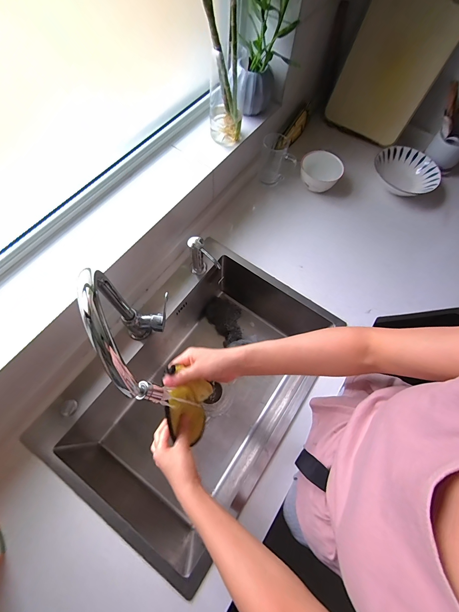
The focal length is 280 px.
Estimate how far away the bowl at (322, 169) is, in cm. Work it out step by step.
Opposite edges: (300, 171), (344, 171)
Actual size ~ 13.8 cm
Size in the image = 344 - 300 = 44 px
Distance from the camera = focal length * actual size / size in the image = 280 * 13.8 / 44 = 87.8 cm
